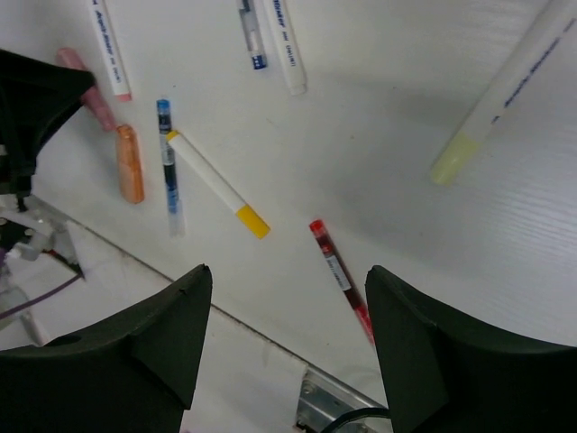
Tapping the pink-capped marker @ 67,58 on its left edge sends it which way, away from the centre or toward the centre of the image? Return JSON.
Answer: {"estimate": "toward the centre"}
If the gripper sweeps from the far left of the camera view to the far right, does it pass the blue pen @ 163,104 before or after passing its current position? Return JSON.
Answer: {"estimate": "before"}
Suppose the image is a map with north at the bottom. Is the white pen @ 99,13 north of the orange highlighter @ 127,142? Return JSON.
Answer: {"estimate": "no"}
